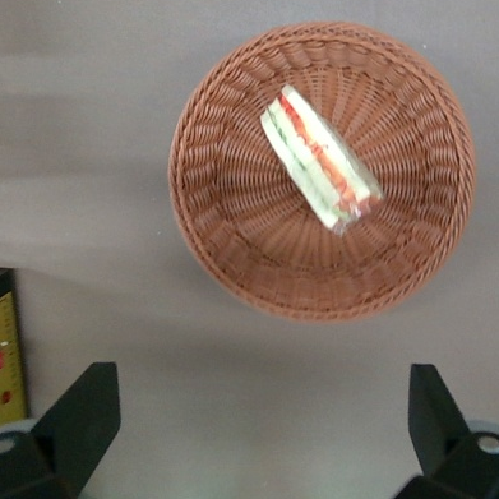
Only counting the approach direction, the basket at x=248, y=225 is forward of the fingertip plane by 37.0 cm.
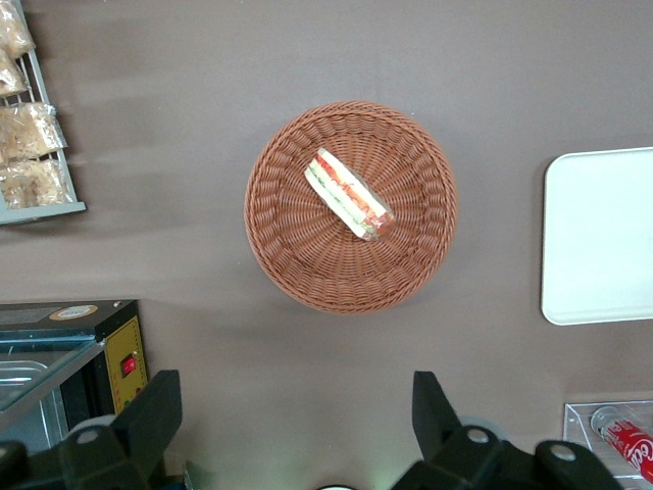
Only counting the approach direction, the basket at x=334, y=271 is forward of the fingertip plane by 43.8 cm.
